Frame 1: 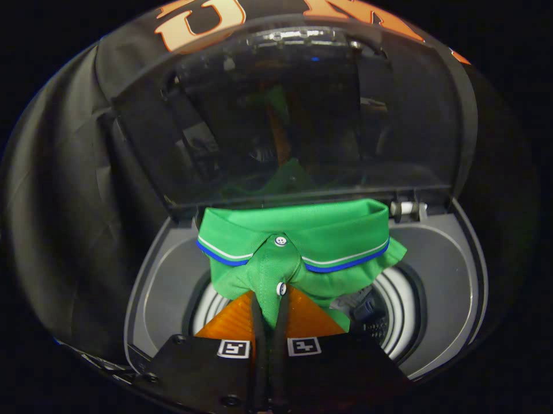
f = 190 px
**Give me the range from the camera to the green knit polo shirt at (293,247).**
15.9 centimeters

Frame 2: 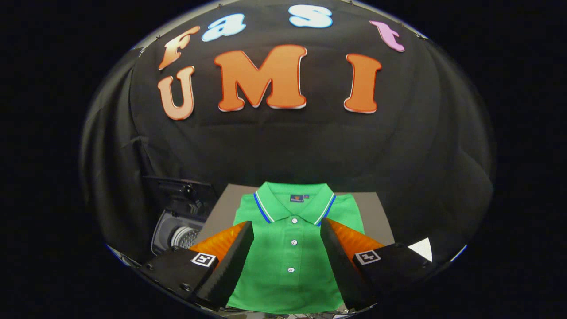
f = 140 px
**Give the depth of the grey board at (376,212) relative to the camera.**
34.6 centimeters

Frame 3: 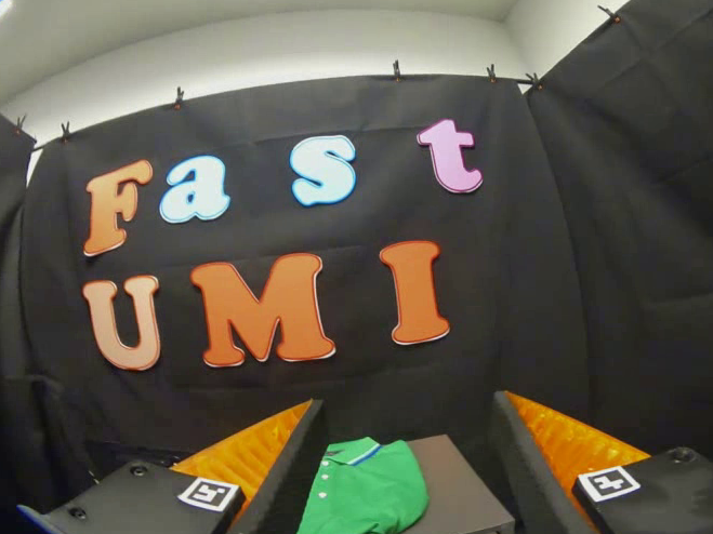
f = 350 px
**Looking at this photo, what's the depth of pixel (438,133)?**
114.1 centimeters

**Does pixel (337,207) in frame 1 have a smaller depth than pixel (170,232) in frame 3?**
yes

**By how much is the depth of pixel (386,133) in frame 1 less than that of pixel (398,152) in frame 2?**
50.9 centimeters

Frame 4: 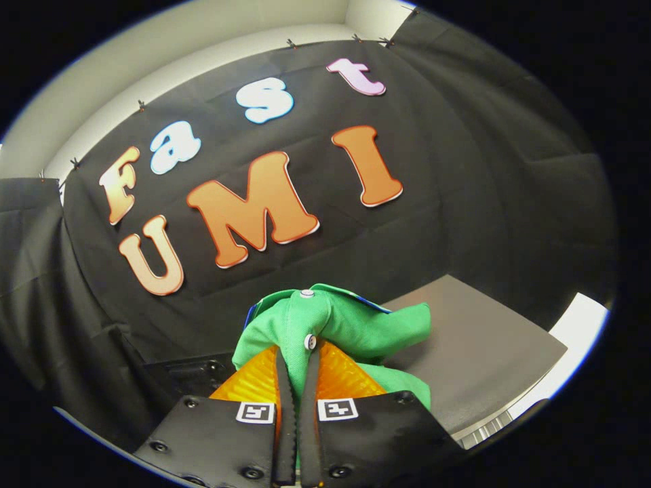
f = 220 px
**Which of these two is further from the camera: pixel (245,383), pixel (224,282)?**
pixel (224,282)

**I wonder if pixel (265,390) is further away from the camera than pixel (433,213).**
no

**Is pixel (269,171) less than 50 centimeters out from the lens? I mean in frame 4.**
no

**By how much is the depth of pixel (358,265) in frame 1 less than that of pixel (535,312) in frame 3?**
88.4 centimeters

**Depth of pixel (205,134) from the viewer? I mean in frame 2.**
69.9 centimeters

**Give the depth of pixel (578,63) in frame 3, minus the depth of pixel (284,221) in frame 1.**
74.0 centimeters

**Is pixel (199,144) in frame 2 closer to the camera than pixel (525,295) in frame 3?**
yes

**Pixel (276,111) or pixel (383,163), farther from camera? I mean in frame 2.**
pixel (383,163)

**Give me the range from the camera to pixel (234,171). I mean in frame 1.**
20.3 centimeters

